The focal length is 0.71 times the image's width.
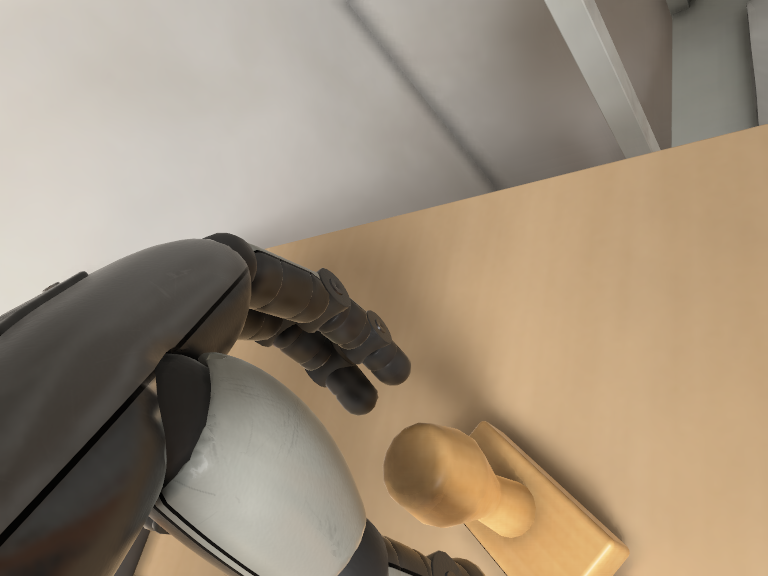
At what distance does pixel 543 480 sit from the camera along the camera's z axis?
183mm

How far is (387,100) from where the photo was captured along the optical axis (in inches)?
39.80

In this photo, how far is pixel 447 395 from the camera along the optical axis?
0.814ft

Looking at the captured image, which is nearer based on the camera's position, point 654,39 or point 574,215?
point 574,215

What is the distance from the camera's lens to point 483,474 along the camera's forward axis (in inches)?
5.88

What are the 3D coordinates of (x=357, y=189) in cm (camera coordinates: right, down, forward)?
(-4.4, -16.3, 91.9)

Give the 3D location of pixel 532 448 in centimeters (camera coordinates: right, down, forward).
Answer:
(5.7, 6.1, 21.2)

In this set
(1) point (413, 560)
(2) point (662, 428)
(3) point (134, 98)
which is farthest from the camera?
(3) point (134, 98)

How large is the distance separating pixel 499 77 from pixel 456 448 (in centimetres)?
99.1

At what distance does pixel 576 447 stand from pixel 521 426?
24 millimetres

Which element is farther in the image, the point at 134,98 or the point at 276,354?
the point at 134,98

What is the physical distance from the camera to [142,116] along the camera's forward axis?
2.103ft

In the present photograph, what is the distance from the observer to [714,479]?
0.561ft

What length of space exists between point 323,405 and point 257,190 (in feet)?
1.71

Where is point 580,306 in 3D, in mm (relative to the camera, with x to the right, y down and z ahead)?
(81, 8, 229)

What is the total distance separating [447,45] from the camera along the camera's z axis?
0.98 m

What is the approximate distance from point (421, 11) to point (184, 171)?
517mm

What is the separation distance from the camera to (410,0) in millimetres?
923

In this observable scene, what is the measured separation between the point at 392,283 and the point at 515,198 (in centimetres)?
8.0

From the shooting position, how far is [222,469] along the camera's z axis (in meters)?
0.07

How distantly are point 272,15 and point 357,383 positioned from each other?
0.79 m

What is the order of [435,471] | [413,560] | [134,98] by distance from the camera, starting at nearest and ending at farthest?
1. [413,560]
2. [435,471]
3. [134,98]
